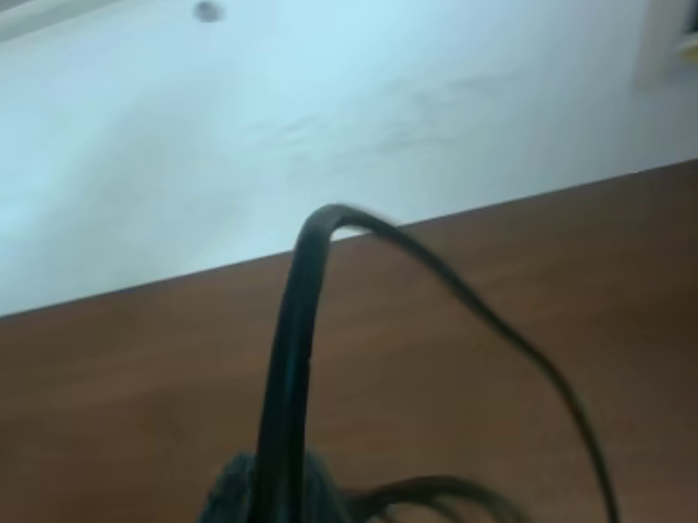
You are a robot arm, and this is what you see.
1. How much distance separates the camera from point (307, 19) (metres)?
0.487 m.
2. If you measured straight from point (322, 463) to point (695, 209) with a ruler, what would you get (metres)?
0.458 m.
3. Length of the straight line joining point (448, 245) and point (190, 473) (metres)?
0.372 m.
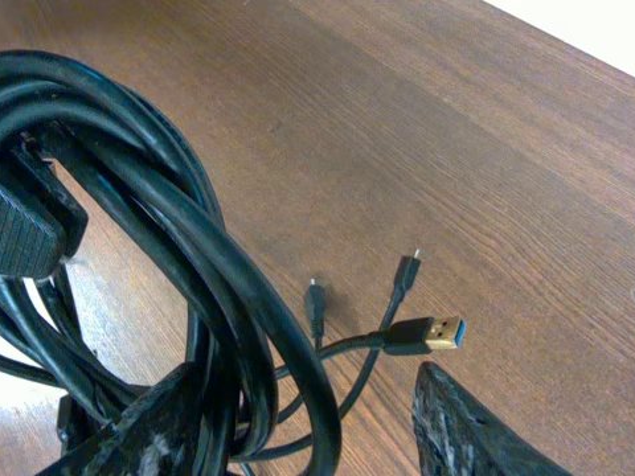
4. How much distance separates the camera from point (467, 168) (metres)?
0.399 m.
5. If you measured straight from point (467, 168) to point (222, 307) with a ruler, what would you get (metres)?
0.358 m.
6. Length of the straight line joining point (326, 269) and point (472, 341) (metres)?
0.129 m.
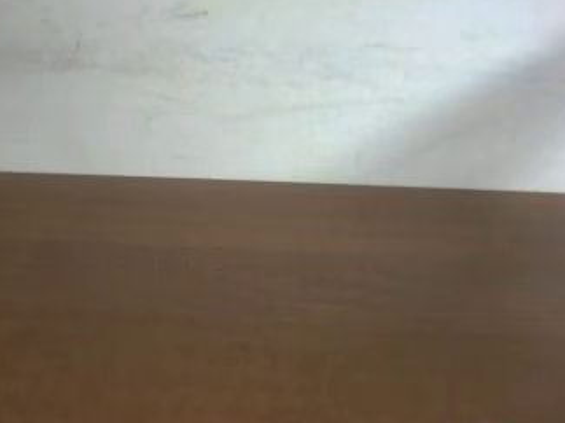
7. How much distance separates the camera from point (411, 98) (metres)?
0.608 m.
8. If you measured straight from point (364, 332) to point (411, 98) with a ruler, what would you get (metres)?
0.292 m.
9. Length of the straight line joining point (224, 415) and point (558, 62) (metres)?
0.486 m.
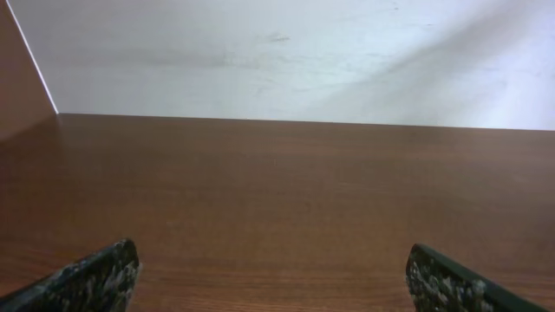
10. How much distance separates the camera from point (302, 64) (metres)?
0.563 m.
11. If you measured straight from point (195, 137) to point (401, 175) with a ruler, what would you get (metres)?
0.374 m.
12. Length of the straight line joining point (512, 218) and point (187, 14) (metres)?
0.612 m.
